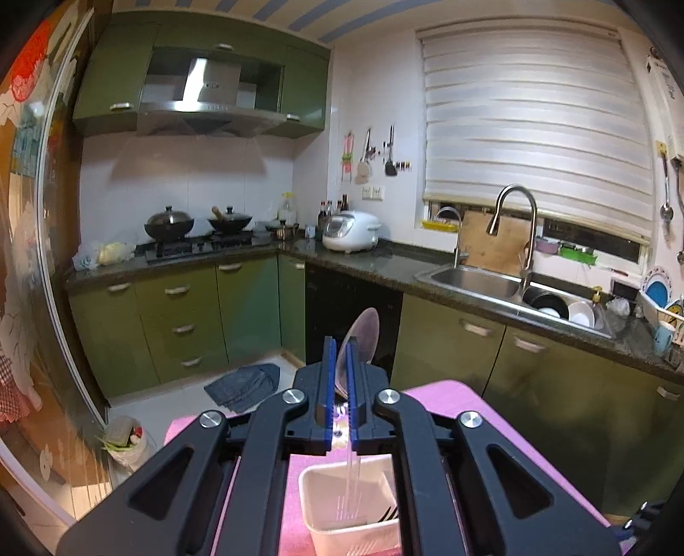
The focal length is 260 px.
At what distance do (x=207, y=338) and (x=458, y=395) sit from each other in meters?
1.366

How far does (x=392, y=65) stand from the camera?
4.385 feet

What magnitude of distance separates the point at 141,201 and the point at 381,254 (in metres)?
1.609

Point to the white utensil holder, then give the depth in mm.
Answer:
(316, 501), 164 mm

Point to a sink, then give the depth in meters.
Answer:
(475, 280), 1.015 meters

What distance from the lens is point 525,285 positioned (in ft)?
3.111

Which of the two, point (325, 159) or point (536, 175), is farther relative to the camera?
point (325, 159)

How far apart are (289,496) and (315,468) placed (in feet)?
0.551

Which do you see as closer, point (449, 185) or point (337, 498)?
point (337, 498)

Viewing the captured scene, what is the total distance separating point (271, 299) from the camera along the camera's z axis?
1.626 m

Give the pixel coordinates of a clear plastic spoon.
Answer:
(361, 338)

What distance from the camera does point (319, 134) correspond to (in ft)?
5.965

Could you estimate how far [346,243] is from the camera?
1366 millimetres

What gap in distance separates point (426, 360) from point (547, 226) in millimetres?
937

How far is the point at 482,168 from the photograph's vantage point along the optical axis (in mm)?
1189

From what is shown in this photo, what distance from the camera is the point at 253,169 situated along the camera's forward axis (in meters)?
1.873

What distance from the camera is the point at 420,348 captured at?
947mm

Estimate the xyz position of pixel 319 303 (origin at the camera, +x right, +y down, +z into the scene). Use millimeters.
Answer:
(-105, 115, 1369)

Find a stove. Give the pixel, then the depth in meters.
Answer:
(197, 244), 1.445 meters

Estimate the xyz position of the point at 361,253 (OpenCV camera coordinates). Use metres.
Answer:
(0.118, -0.149, 1.432)

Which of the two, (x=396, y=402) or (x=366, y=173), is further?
(x=366, y=173)
